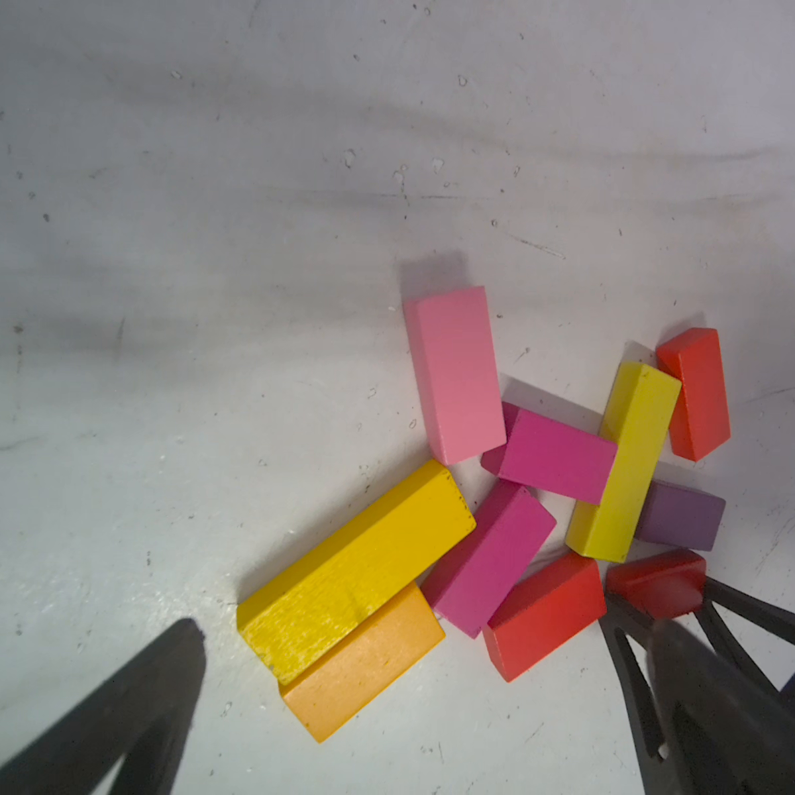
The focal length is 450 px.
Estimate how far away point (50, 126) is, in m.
0.122
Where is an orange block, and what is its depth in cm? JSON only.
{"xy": [390, 641], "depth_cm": 17.3}
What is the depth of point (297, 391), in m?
0.158
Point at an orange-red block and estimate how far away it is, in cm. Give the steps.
Pixel: (554, 603)
Endpoints: (488, 651), (598, 572)
Size in the image = sqrt((598 - 488)^2 + (651 - 572)^2) = 135 px
Actual size ≈ 6.2 cm
Distance from the camera = focal length * actual size / size in the image = 450 * 6.2 / 135 = 20.7 cm
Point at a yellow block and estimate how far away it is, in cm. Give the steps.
Pixel: (646, 390)
Endpoints: (593, 557), (652, 368)
Size in the image = sqrt((652 - 593)^2 + (557 - 368)^2) = 198 px
Actual size ≈ 8.8 cm
Distance from the camera = focal length * actual size / size in the image = 450 * 8.8 / 198 = 20.0 cm
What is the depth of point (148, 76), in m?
0.129
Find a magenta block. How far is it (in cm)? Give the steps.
Pixel: (470, 581)
Endpoints: (444, 617), (533, 496)
Size in the image = sqrt((533 - 444)^2 + (617 - 496)^2) = 150 px
Actual size ≈ 5.9 cm
Distance from the camera = focal length * actual size / size in the image = 450 * 5.9 / 150 = 17.7 cm
